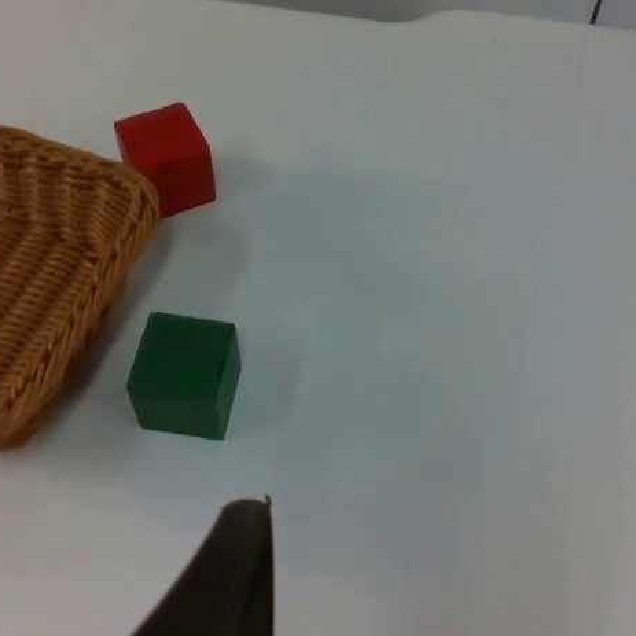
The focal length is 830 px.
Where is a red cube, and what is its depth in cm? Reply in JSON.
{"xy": [166, 157], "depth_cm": 52.3}
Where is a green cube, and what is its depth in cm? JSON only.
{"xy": [184, 375], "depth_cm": 43.8}
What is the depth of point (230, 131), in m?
0.608
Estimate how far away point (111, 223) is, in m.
0.507
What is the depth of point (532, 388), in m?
0.489
